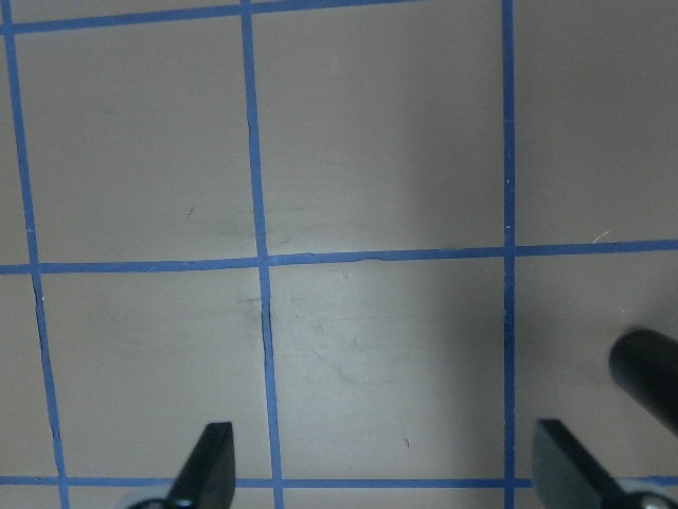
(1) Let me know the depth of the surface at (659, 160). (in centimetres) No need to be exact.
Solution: Roughly 45 centimetres.
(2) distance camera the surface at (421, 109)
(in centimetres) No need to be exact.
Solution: About 46 centimetres.
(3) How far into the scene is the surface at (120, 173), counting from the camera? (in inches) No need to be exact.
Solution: Roughly 19 inches.
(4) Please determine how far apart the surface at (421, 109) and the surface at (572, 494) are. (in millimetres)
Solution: Close to 393 millimetres.
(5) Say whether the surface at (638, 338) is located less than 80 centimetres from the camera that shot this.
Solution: Yes
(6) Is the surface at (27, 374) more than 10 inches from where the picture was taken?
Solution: Yes
